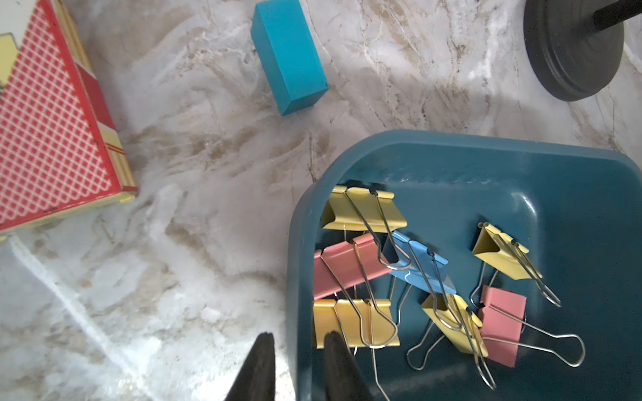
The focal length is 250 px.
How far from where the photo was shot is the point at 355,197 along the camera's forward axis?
0.17 metres

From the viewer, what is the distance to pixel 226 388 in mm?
147

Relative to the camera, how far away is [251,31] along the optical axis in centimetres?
14.9

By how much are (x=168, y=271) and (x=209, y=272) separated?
22 millimetres

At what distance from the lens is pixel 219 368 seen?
0.14m

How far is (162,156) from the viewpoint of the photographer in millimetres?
134

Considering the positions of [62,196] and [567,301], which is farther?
[567,301]

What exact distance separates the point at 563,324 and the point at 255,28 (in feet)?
1.00

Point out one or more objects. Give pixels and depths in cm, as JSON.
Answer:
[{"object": "red-and-white checked card box", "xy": [28, 122], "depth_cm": 9.8}, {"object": "storage box", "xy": [531, 161], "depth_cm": 16.1}, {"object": "bright teal rectangular block", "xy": [287, 49], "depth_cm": 13.5}]

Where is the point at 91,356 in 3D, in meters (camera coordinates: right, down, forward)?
(-0.118, 0.075, 0.122)

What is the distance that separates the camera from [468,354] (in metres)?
0.21

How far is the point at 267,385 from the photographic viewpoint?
71 millimetres

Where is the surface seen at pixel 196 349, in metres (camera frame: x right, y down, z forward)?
(-0.072, 0.080, 0.141)

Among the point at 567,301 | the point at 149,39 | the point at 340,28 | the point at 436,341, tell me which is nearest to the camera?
the point at 149,39

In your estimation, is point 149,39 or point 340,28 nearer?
point 149,39

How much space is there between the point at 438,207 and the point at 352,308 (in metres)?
0.10

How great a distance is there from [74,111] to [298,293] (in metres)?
0.12

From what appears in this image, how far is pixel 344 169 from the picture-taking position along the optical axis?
10.1cm
